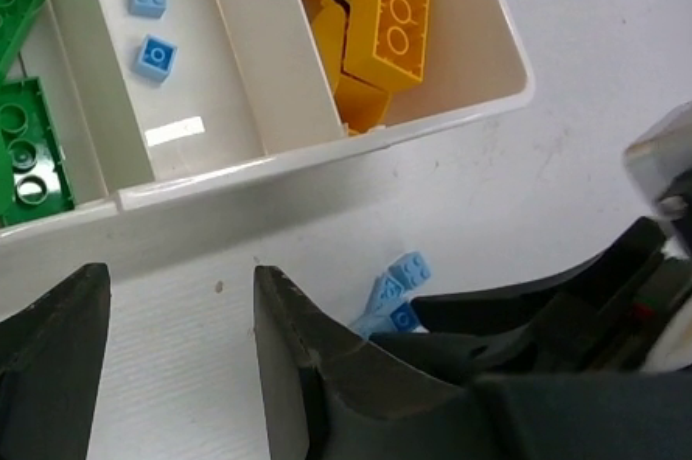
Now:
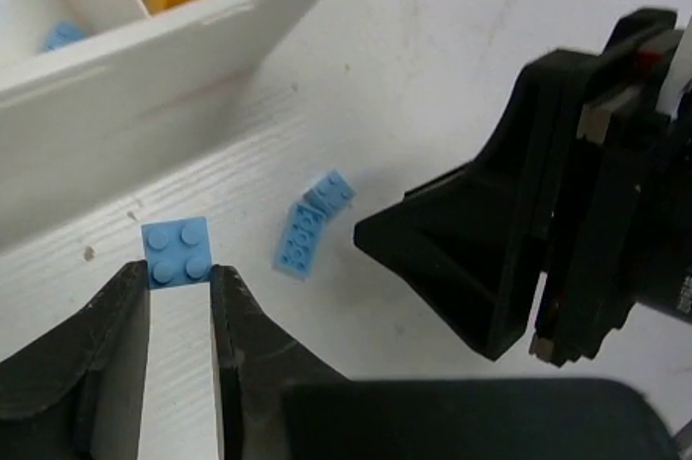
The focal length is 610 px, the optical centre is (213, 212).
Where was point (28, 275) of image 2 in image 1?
[170, 297]
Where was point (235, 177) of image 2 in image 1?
[339, 243]
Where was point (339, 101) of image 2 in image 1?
[427, 192]
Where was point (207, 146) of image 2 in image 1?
[322, 212]
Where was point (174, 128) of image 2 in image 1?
[299, 190]
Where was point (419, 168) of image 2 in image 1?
[478, 260]
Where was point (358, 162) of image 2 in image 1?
[433, 247]
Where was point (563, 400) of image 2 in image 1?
on the gripper
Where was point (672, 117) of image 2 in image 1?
out of view
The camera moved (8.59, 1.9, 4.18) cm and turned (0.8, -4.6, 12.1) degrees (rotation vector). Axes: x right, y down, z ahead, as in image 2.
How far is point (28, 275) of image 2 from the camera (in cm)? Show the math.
Same point in image 1: (170, 297)
Lens distortion: small
With the camera's turn undone = (170, 297) rotated by (-0.8, 4.6, -12.1) degrees = (238, 308)
Disparity in x = 238 - 28 = 210 px
Pixels from centre = 238 - 213 = 25 px
Depth = (focal length * move right - pixels from centre * move ahead) / disparity = (610 * 8.59 - 25 * 4.18) / 210 = (5239.9 - 104.5) / 210 = 5135.4 / 210 = 24.5 cm
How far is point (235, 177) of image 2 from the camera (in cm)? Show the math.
Same point in image 1: (339, 243)
Lens distortion: small
With the camera's turn undone = (339, 243) rotated by (-0.8, 4.6, -12.1) degrees = (395, 219)
Disparity in x = 395 - 235 = 160 px
Pixels from centre = 395 - 213 = 182 px
Depth = (focal length * move right - pixels from centre * move ahead) / disparity = (610 * 8.59 - 182 * 4.18) / 160 = (5239.9 - 760.76) / 160 = 4479.14 / 160 = 28.0 cm
